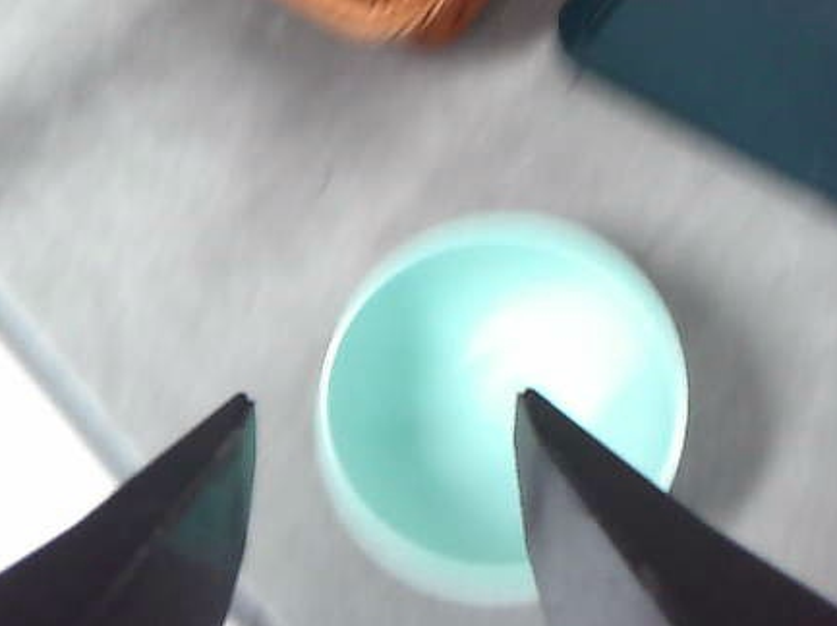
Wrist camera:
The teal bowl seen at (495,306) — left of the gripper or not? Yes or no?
No
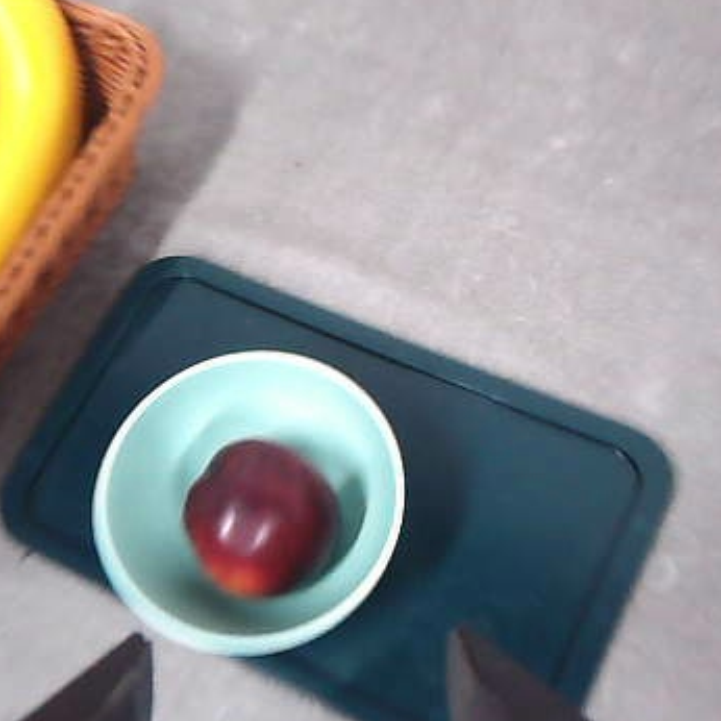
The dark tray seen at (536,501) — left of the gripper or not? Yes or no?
No
